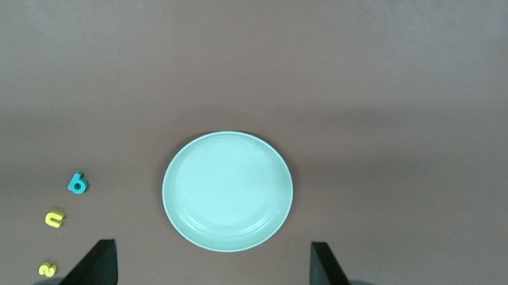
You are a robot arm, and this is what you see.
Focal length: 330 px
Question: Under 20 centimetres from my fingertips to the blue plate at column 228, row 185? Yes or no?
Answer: No

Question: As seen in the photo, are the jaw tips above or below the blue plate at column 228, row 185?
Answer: Below

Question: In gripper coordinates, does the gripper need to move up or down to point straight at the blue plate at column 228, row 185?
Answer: Down

